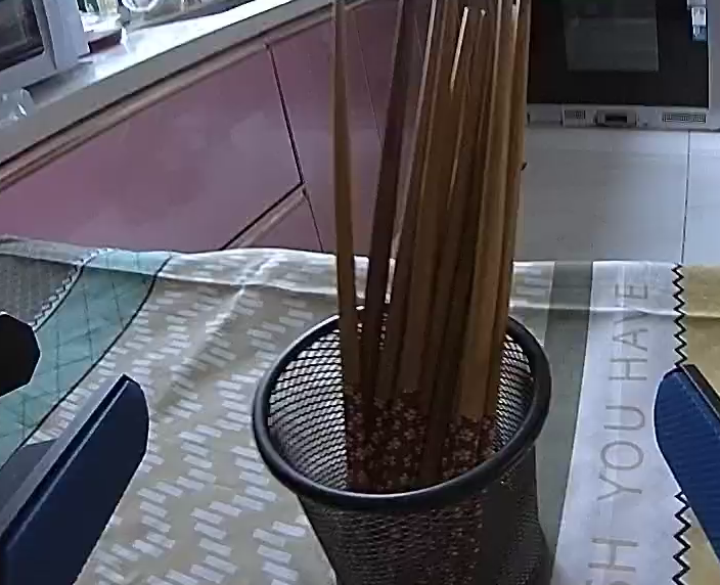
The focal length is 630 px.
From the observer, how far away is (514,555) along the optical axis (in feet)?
0.613

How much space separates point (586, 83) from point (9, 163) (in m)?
2.071

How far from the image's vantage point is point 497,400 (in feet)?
0.623

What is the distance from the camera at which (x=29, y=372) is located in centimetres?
13.7

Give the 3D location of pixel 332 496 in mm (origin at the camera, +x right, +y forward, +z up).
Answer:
(-7, 152, -51)

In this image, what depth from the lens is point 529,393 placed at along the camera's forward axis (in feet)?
0.571

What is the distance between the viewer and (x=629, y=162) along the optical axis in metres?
1.974

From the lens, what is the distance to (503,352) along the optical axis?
19.0 centimetres

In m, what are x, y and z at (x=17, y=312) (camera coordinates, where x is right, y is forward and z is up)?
(-0.270, 0.446, -0.024)

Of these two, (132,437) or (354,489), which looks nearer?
(132,437)

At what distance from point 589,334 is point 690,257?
139.6cm

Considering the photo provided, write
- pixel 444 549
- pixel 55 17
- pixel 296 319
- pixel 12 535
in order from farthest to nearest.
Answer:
pixel 55 17
pixel 296 319
pixel 444 549
pixel 12 535

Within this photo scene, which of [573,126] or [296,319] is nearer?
[296,319]

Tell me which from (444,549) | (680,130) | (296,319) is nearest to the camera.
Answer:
(444,549)

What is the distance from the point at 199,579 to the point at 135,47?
3.330 ft

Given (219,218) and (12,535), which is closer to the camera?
(12,535)

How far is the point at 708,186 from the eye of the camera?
1.741 meters

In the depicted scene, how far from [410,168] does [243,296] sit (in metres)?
0.211

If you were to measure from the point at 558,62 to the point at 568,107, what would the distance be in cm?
18.4

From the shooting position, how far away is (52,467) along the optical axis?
0.084 meters

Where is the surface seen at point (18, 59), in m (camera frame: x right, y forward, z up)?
(-0.530, 0.812, 0.335)

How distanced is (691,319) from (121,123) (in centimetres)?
79.6

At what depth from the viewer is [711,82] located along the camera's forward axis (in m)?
1.923
